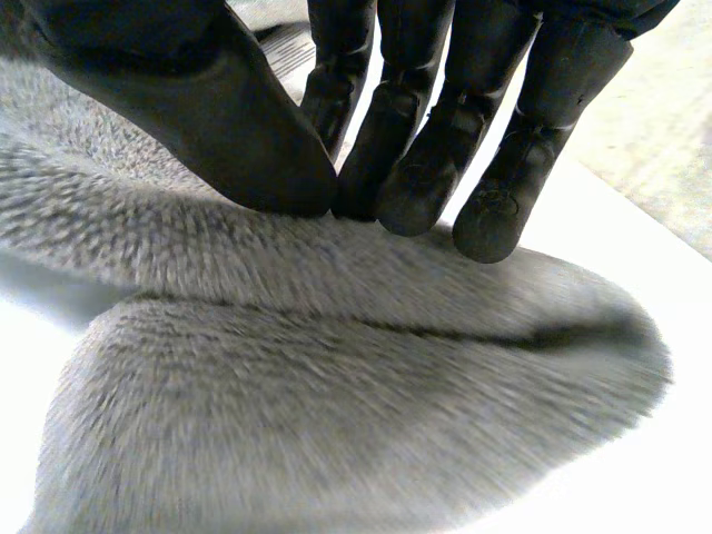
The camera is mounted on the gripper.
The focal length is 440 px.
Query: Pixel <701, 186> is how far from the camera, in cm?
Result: The distance from the camera to pixel <701, 186> is 47.0cm.
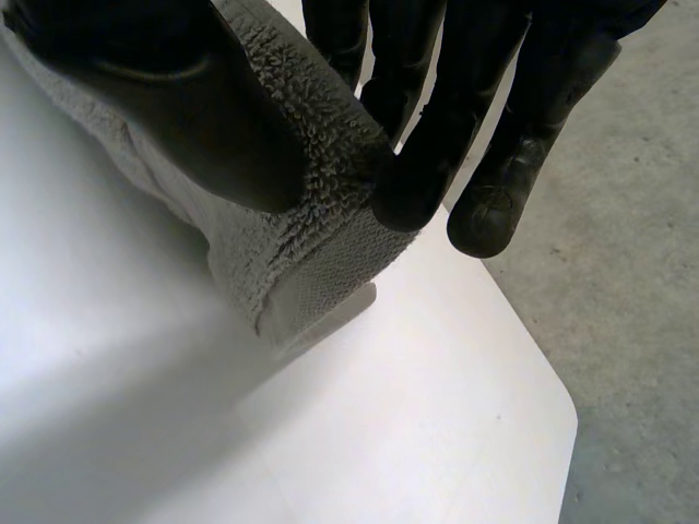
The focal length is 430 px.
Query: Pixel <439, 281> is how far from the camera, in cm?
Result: The distance from the camera to pixel <439, 281> is 57.4cm.
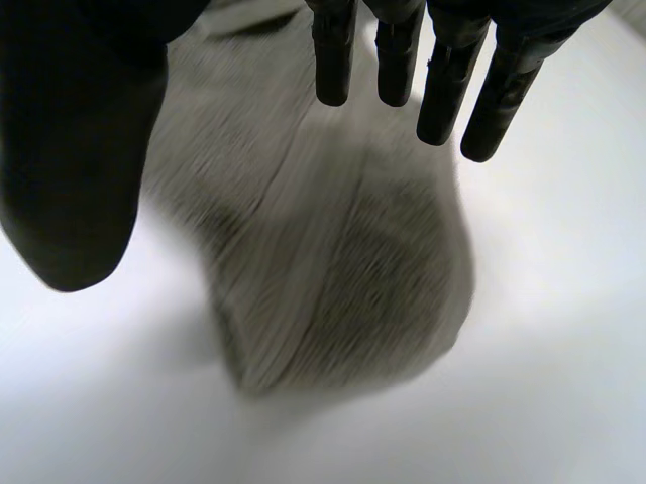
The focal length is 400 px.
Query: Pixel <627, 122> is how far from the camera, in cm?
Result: The distance from the camera to pixel <627, 122> is 43.7cm.
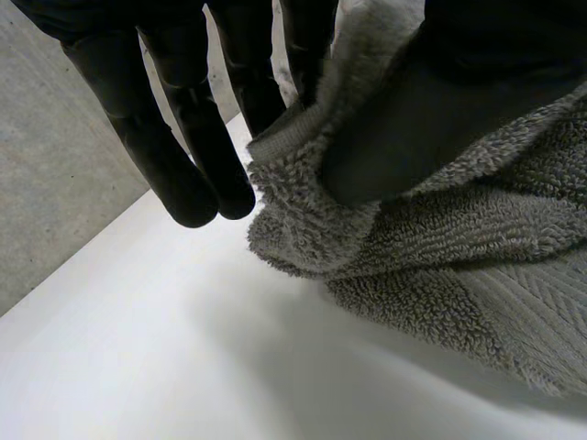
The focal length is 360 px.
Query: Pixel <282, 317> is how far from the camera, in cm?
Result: The distance from the camera to pixel <282, 317> is 27.2cm.
